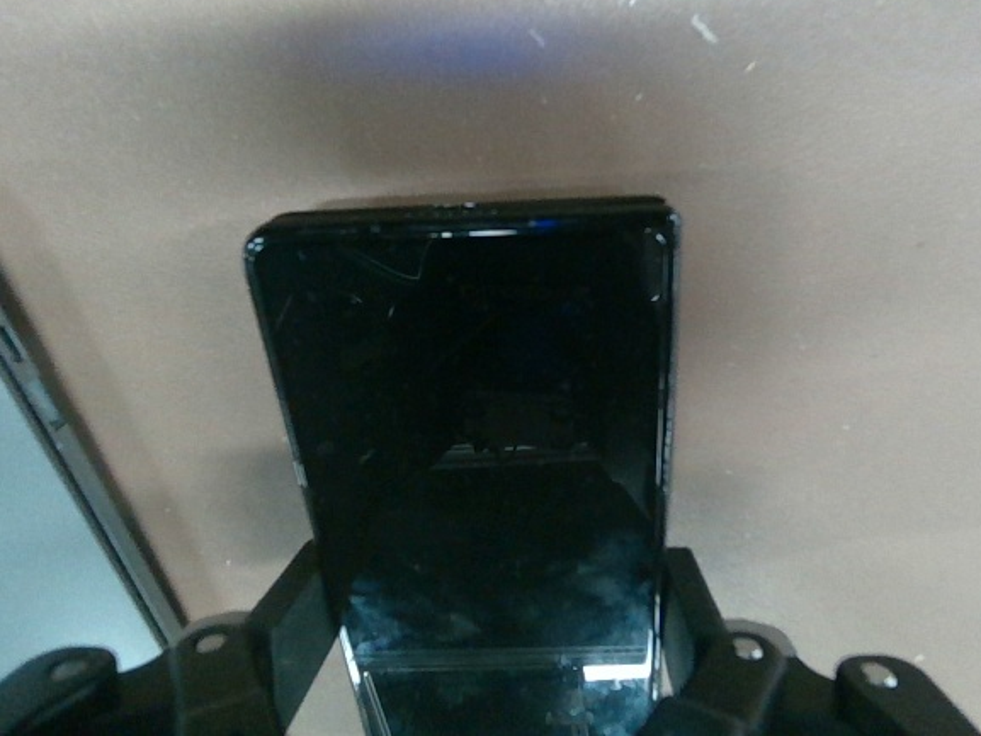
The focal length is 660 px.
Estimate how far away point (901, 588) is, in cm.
16.8
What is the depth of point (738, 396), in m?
0.142
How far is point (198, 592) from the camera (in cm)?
16.7
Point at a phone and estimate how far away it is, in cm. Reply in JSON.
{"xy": [470, 354], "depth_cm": 10.8}
